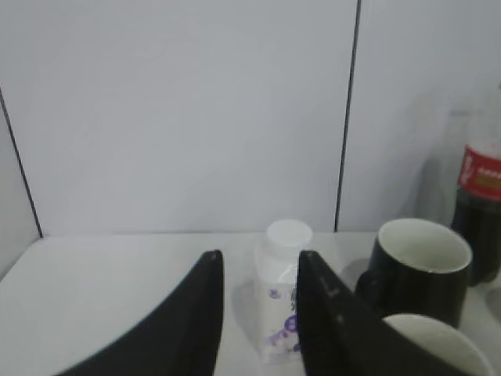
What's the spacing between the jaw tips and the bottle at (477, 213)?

Close to 35.6 cm.

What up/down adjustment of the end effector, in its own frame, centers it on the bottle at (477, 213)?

Move 10.2 cm down.

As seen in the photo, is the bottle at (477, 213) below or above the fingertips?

The bottle at (477, 213) appears above the fingertips in the photo.

